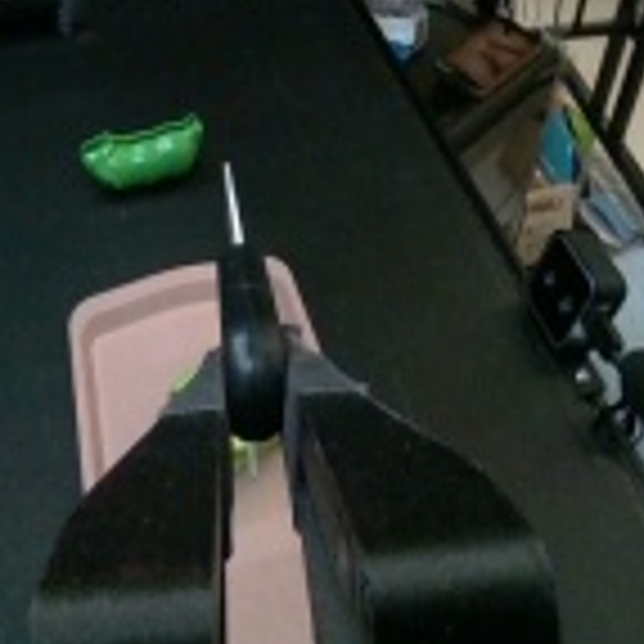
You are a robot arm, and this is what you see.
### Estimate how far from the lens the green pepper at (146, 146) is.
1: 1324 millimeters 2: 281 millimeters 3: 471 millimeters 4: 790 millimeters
3

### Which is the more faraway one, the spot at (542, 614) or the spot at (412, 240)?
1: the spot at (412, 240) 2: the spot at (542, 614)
1

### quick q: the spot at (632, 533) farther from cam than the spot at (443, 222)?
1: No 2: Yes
1

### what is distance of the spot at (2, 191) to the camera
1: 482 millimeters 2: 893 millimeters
1

